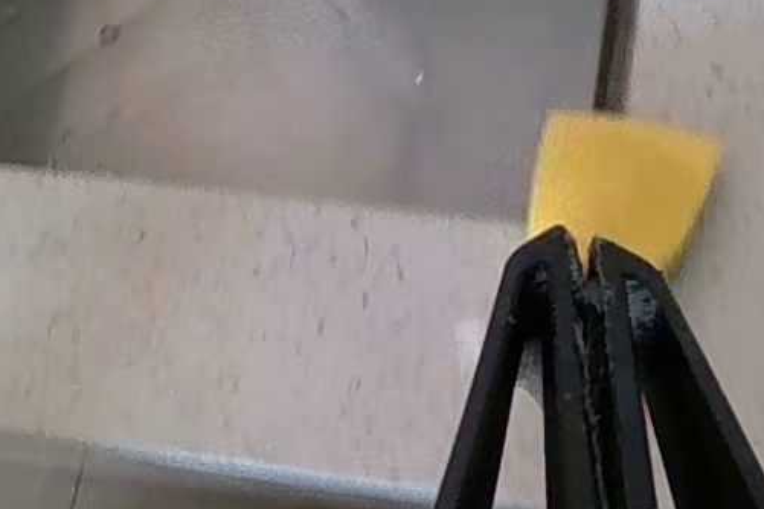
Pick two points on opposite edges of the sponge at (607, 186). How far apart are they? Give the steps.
Real size ~ 6.2 cm
Edge pixels: (535, 168), (703, 212)
Size in the image = sqrt((703 - 535)**2 + (212 - 168)**2) = 174 px
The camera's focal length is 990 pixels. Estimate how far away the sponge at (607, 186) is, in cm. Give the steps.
Depth = focal length * real size / size in the image = 990 * 6.2 / 174 = 35.3 cm
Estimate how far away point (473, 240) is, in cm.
35.9
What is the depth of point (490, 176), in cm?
59.1
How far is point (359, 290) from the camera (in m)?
0.36
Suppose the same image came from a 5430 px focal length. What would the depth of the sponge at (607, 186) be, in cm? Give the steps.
Depth = focal length * real size / size in the image = 5430 * 6.2 / 174 = 193.5 cm
